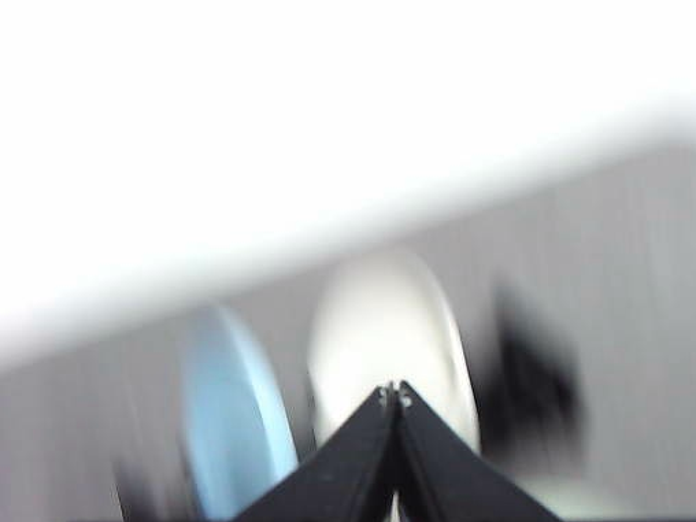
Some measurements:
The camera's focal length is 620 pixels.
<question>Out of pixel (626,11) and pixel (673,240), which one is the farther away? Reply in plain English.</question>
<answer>Pixel (626,11) is the more distant one.</answer>
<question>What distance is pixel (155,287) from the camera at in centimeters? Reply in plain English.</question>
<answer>Around 83.3 centimetres.</answer>
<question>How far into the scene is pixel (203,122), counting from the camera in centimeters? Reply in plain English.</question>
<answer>I'd say 77.2 centimetres.</answer>
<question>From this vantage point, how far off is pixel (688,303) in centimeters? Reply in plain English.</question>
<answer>About 69.5 centimetres.</answer>
